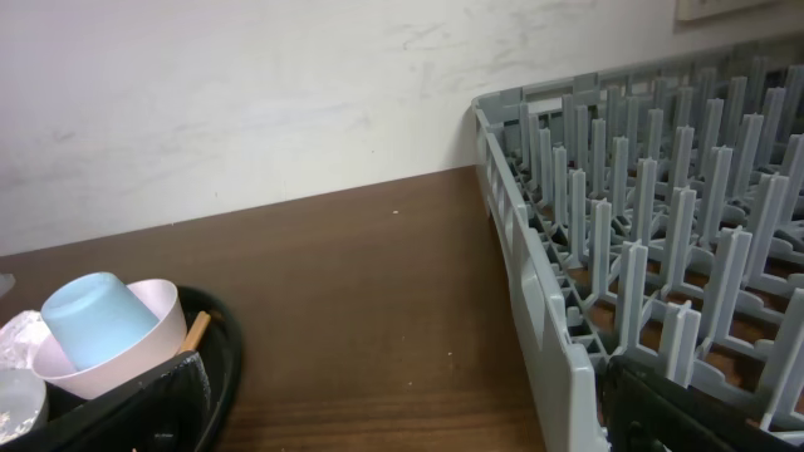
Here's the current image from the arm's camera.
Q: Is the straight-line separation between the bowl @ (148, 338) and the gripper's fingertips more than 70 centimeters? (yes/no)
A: No.
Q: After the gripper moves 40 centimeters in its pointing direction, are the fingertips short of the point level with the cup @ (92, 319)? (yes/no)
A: No.
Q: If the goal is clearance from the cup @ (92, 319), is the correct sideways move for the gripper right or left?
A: Right.
